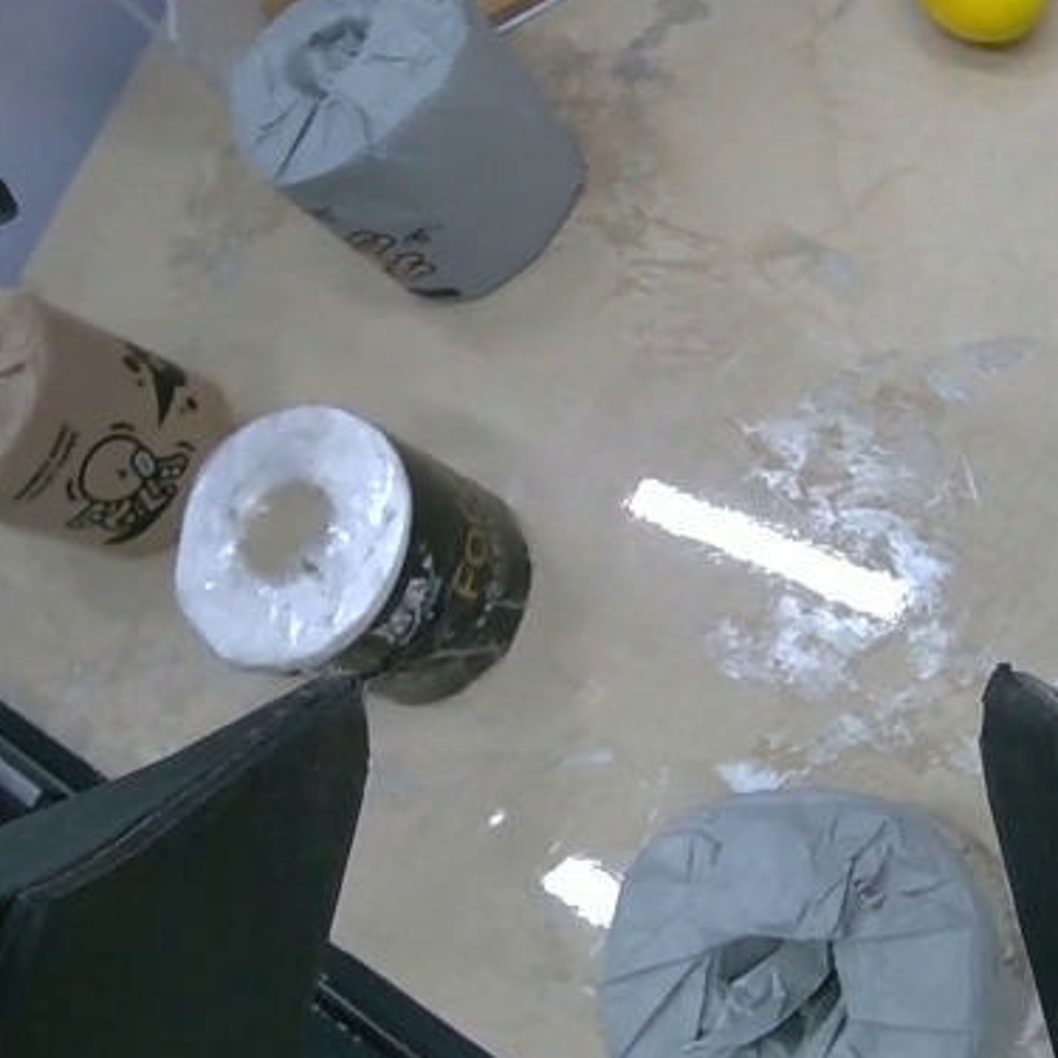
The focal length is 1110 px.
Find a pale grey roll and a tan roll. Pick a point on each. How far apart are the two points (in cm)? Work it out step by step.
Pale grey roll: at (385, 105), depth ≈ 42.2 cm
Tan roll: at (21, 416), depth ≈ 45.5 cm
Offset across the image ≈ 19.6 cm
Depth offset = 45.5 − 42.2 = 3.3 cm
Straight-line distance = √(offset across the image² + depth offset²) = √(19.6² + 3.3²) = 19.9 cm
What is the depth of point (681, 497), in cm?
46.2
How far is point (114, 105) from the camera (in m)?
0.672
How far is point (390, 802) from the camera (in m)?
0.474
